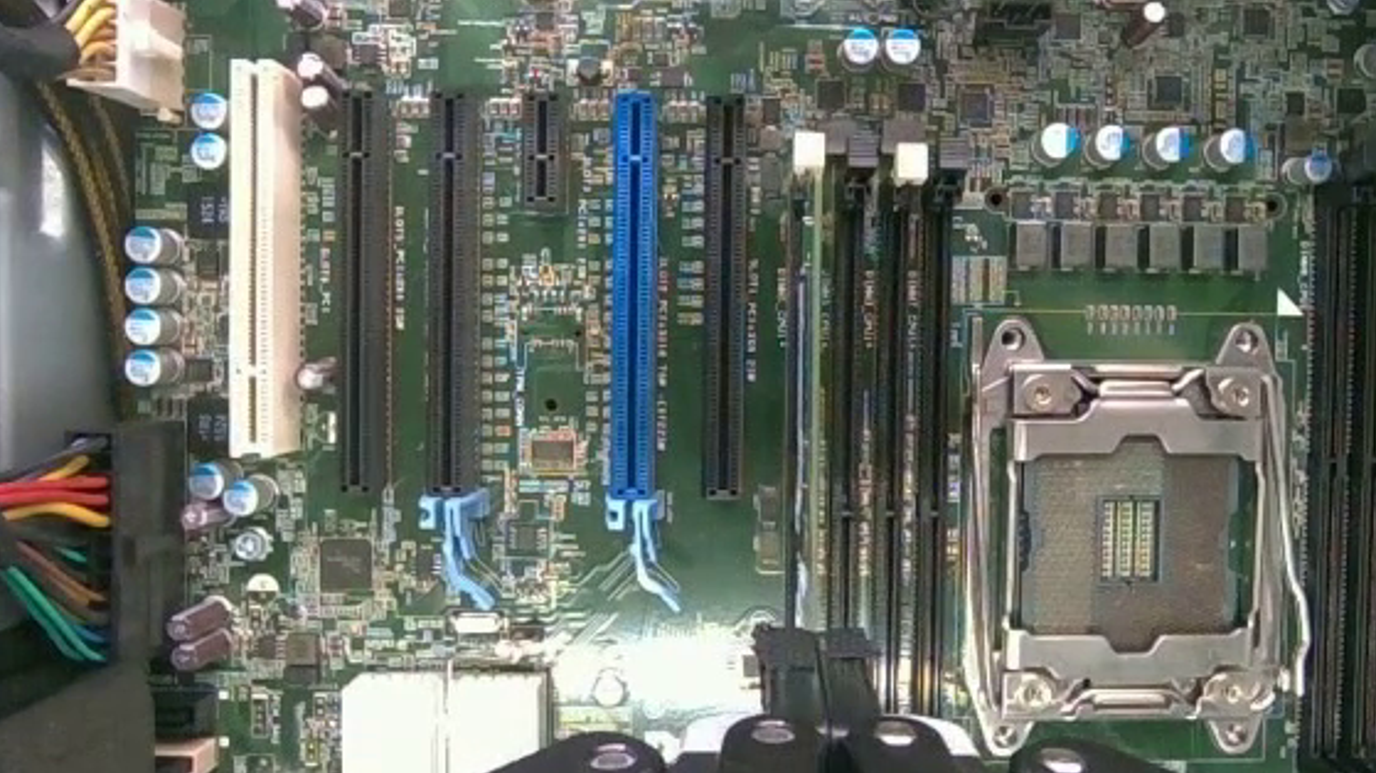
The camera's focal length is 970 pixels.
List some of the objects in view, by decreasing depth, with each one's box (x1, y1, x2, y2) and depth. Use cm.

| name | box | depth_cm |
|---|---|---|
| silver CPU socket | [962, 318, 1310, 756] | 22.7 |
| black PCIe slot | [911, 175, 958, 714] | 22.6 |
| black PCIe slot | [869, 182, 916, 714] | 22.6 |
| black PCIe slot | [825, 170, 869, 628] | 22.4 |
| black PCIe slot | [783, 190, 815, 628] | 22.4 |
| black PCIe slot | [702, 96, 748, 500] | 21.7 |
| black PCIe slot | [426, 94, 480, 490] | 21.6 |
| blue PCIe slot | [606, 91, 677, 611] | 21.5 |
| black PCIe slot | [335, 89, 394, 492] | 21.5 |
| black RAM slot | [519, 91, 569, 214] | 21.4 |
| white PCI slot | [229, 59, 300, 458] | 20.7 |

